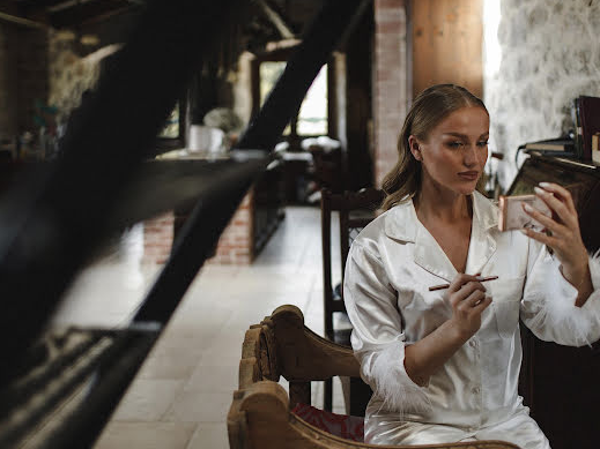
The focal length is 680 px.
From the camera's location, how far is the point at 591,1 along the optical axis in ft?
8.75

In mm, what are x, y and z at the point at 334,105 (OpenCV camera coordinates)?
(609, -2095, 12048)

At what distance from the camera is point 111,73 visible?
1.24 feet

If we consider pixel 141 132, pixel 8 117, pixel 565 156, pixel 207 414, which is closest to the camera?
pixel 141 132

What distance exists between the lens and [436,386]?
1390 mm

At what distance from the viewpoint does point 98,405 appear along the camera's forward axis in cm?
57

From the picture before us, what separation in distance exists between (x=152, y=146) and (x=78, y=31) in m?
11.4

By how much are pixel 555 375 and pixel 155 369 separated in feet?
7.28

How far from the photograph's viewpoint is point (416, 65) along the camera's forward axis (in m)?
4.62

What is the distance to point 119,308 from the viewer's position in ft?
15.7

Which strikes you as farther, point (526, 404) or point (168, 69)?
point (526, 404)

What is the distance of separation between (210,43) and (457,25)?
4515 millimetres

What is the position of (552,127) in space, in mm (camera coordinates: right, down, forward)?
(1177, -454, 3214)

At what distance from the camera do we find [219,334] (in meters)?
4.27

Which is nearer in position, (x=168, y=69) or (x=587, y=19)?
(x=168, y=69)

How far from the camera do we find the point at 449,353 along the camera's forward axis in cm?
128

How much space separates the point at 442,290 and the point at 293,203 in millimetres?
10019

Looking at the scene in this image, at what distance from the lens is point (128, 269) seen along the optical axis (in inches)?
238

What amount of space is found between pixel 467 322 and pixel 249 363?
40 cm

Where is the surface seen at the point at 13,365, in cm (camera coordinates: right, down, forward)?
(-16, 8, 39)

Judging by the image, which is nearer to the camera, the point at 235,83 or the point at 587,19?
the point at 587,19

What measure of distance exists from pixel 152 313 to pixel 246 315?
3945 millimetres

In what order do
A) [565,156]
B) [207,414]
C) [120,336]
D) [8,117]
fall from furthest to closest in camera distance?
[8,117]
[207,414]
[565,156]
[120,336]
